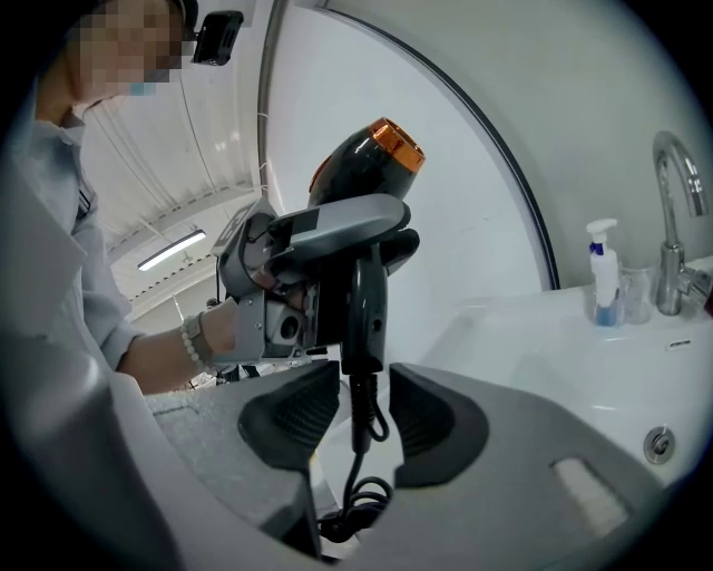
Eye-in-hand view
Query: Looking at this photo, what's the depth of the point at (457, 287)?
Result: 46.1 cm
Query: Quick one: depth of the point at (238, 149)?
Result: 145.1 cm
Query: Report the point-to-point distance between the point at (302, 185) and the point at (495, 253).
Result: 121.6 cm
Query: Is the point at (255, 155) nearer than 60 cm to the camera or not?
Result: No
Query: Estimate the extra distance from the camera to the point at (409, 309) compared with the point at (230, 357).
Result: 59.3 cm
